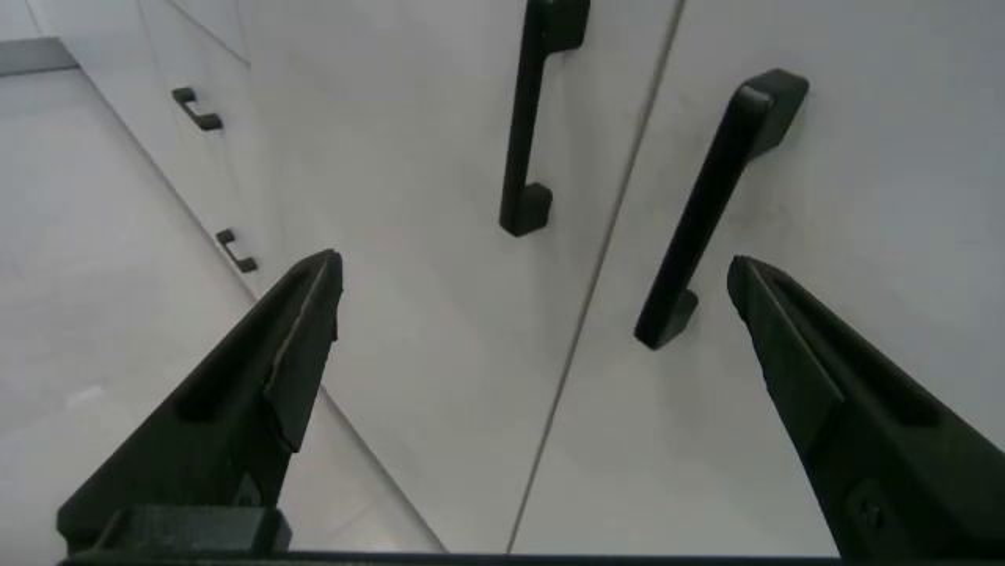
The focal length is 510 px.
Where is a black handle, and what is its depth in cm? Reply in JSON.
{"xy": [765, 101], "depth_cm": 13.6}
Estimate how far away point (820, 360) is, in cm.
8.9
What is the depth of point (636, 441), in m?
0.26
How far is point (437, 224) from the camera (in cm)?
32.5
